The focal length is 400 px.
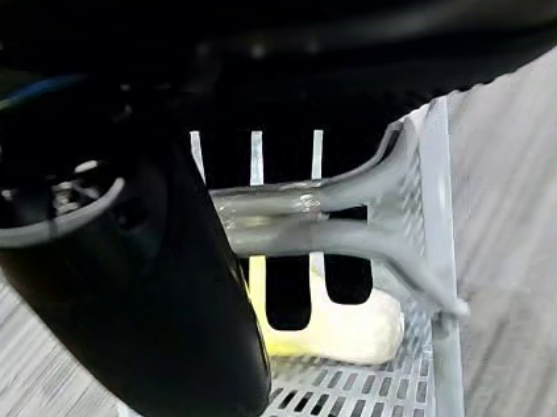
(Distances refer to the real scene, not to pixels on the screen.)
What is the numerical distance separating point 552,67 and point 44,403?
46.68 inches

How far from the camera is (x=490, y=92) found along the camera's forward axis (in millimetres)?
865

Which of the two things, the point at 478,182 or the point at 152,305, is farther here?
the point at 478,182

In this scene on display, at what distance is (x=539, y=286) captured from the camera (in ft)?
1.99

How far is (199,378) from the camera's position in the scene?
76 mm

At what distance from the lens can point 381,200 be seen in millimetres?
107

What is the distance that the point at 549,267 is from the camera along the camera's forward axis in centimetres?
62.1

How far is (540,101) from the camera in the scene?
0.82m

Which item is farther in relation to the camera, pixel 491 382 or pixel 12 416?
pixel 12 416

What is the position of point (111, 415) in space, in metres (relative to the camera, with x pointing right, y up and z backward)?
(-0.288, -0.354, -0.631)

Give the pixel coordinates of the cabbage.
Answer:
[329, 325]

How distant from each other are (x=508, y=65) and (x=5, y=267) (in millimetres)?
84

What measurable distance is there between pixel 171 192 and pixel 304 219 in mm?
50

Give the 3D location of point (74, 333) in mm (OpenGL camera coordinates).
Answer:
(-35, -21, -64)

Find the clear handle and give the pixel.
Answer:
(323, 205)

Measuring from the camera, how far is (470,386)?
544 millimetres

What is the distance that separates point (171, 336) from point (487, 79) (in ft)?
0.23

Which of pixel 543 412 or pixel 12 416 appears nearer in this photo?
pixel 543 412

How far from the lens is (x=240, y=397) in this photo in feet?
0.28
